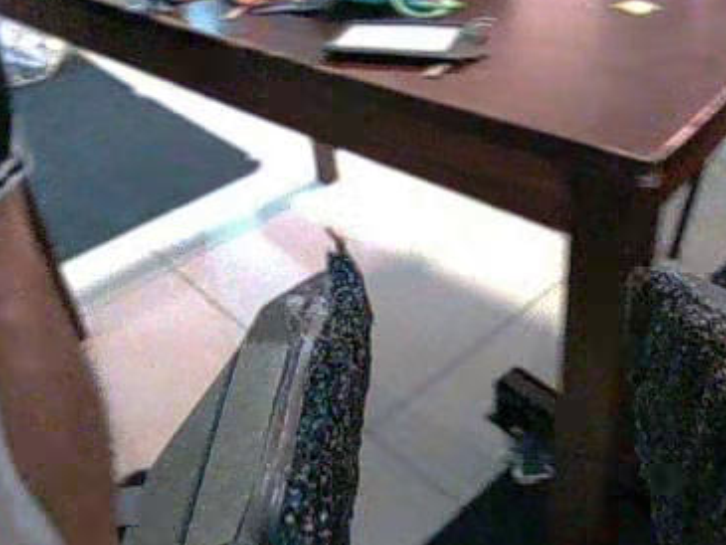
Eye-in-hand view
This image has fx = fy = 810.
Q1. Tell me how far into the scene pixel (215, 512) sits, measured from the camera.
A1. 70 mm

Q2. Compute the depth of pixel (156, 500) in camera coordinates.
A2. 72 mm

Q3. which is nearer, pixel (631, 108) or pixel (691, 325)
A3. pixel (691, 325)

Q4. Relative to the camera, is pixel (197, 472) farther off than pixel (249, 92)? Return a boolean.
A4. false

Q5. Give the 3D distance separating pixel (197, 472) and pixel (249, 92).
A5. 522 mm

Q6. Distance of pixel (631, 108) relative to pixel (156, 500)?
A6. 392 mm

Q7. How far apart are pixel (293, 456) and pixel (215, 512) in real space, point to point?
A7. 8 mm

